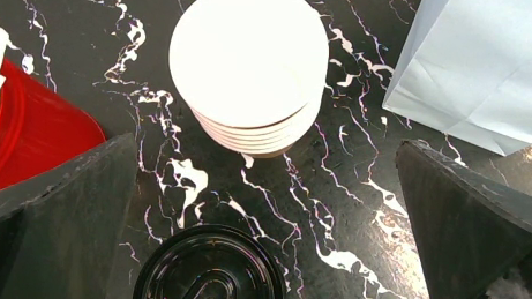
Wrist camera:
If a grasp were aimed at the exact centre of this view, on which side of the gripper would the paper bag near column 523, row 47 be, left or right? right
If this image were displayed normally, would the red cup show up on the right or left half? left
